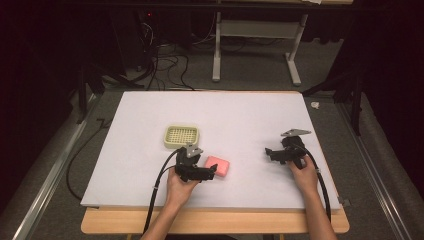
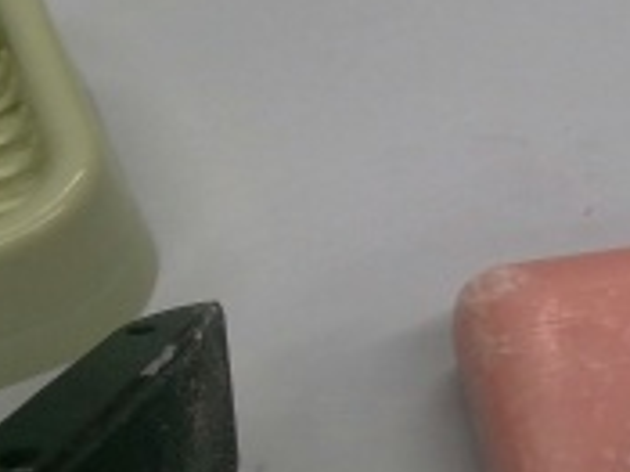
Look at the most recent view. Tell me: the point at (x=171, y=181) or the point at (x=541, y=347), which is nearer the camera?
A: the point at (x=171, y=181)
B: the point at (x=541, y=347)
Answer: B
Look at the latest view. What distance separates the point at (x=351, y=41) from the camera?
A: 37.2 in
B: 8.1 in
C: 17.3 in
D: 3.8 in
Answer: B
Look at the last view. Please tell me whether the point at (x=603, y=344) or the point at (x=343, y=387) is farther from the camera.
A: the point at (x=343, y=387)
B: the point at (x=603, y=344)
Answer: A
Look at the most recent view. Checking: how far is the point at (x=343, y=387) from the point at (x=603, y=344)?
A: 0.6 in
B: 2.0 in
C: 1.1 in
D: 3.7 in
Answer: B
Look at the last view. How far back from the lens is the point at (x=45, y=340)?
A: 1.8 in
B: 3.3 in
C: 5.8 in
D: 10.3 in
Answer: C
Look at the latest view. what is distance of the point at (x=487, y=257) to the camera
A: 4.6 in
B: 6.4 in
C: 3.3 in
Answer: B
